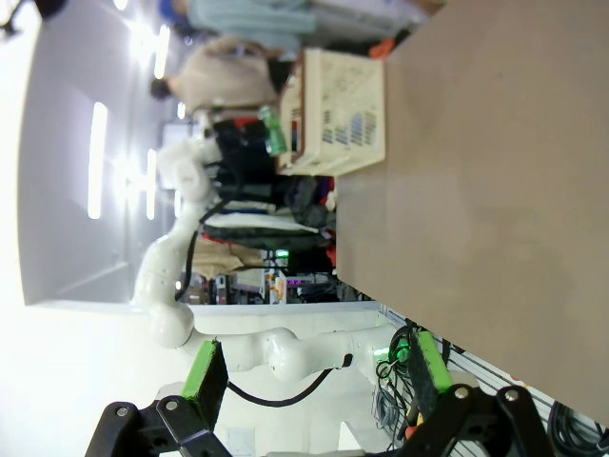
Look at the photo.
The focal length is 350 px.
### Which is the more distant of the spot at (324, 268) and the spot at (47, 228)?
the spot at (324, 268)

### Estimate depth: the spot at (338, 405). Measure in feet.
5.6ft

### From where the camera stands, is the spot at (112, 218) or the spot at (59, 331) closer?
the spot at (59, 331)

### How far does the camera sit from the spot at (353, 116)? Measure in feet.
2.4ft

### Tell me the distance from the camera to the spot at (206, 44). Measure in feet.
6.5ft

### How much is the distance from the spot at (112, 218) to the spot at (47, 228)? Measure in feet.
3.2ft

